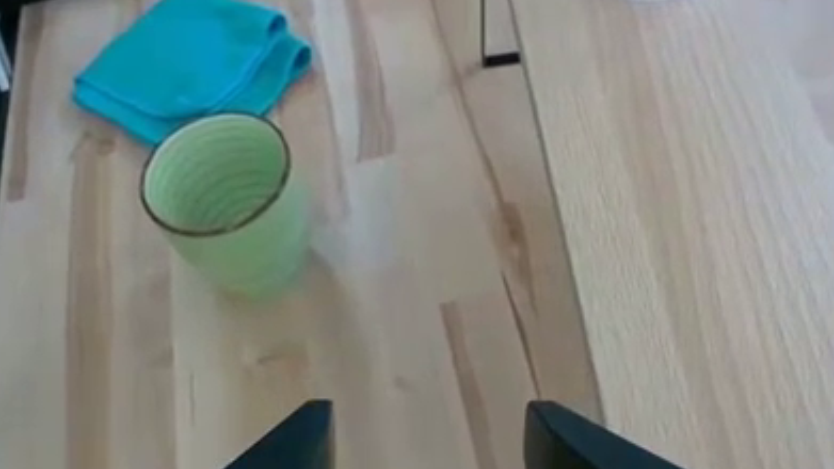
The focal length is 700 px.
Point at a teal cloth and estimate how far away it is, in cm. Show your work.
Location: (205, 58)
Edge pixels: (128, 131), (267, 8)
Size in pixels = sqrt((267 - 128)^2 + (131 - 8)^2) = 186 px
True size: about 15.1 cm
Depth = focal length * true size / size in pixels = 700 * 15.1 / 186 = 56.8 cm
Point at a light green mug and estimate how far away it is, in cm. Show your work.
Location: (225, 195)
Edge pixels: (179, 128), (293, 277)
Size in pixels = sqrt((293 - 179)^2 + (277 - 128)^2) = 188 px
True size: about 11.4 cm
Depth = focal length * true size / size in pixels = 700 * 11.4 / 188 = 42.4 cm
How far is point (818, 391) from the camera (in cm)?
24.6
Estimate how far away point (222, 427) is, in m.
0.43
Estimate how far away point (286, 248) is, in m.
0.42
